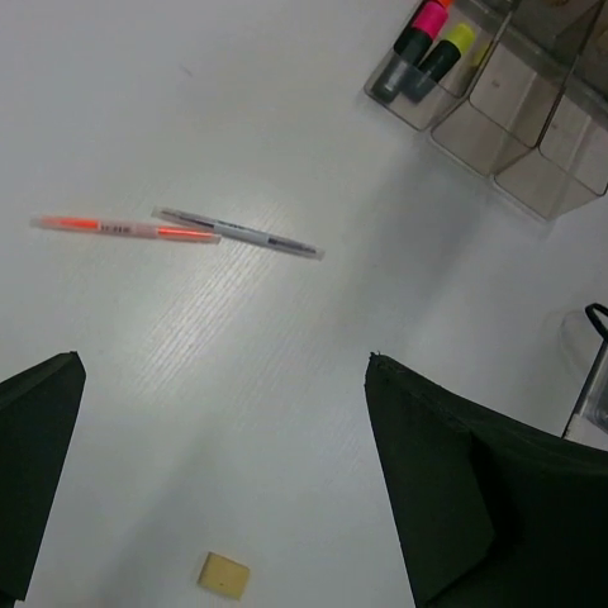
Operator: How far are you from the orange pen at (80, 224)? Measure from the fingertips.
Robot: About 29.3 centimeters.
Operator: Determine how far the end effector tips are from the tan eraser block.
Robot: About 28.8 centimeters.
